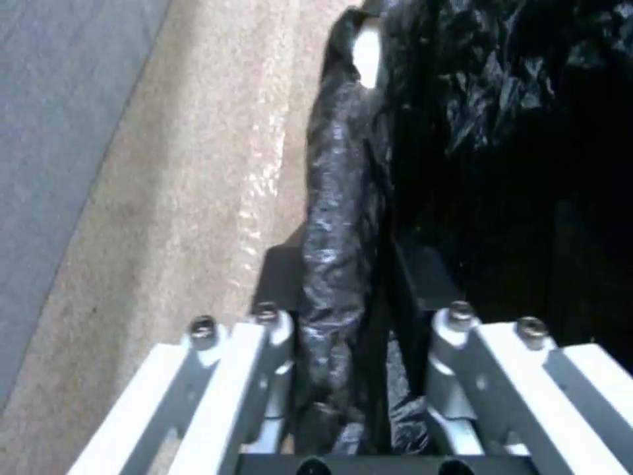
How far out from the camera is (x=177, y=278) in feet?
1.152

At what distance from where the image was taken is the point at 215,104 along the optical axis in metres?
0.422

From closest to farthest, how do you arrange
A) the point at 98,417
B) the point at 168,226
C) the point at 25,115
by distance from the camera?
the point at 25,115, the point at 98,417, the point at 168,226

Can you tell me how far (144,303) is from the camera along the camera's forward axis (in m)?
0.342

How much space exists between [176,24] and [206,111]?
0.130m

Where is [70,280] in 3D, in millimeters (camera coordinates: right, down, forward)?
(-272, 32, 349)

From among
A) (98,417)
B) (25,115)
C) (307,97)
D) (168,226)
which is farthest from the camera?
(307,97)

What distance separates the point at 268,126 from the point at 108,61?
186 mm

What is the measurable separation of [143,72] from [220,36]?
0.111 m

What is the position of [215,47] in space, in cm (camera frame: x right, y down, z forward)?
(-14.5, -20.2, 45.0)

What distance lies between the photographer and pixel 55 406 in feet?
1.029

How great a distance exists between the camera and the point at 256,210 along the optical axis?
1.235ft

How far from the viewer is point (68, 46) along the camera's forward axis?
30.6cm

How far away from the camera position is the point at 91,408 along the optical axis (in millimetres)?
312

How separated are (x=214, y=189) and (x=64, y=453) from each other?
24.3 centimetres

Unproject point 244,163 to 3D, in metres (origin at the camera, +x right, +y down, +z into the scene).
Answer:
(-0.092, -0.071, 0.396)

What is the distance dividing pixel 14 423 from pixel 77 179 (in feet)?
0.625

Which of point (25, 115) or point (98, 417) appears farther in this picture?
point (98, 417)

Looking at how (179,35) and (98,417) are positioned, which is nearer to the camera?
(98,417)

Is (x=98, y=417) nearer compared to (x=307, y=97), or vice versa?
(x=98, y=417)

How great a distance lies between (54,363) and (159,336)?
0.106 meters

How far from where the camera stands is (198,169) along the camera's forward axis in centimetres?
39.3

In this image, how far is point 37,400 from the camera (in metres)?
0.315
